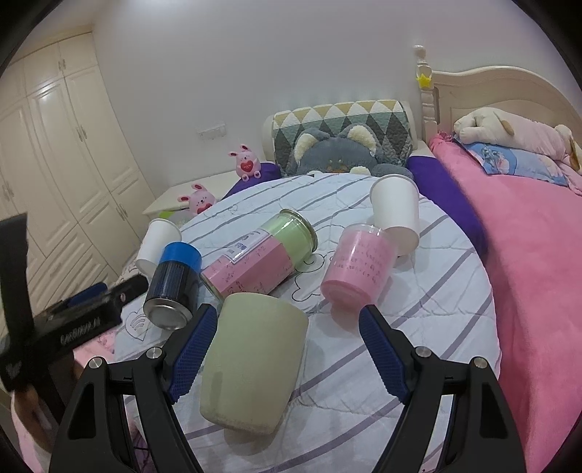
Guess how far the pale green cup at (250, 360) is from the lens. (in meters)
0.140 meters
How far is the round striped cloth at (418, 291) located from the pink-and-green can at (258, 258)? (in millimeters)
175 millimeters
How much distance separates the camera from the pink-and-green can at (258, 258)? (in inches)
9.1 inches
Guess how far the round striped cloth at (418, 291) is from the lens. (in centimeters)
20.6 centimeters
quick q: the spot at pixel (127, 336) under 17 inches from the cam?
Yep
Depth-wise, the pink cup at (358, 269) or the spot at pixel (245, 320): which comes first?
The spot at pixel (245, 320)
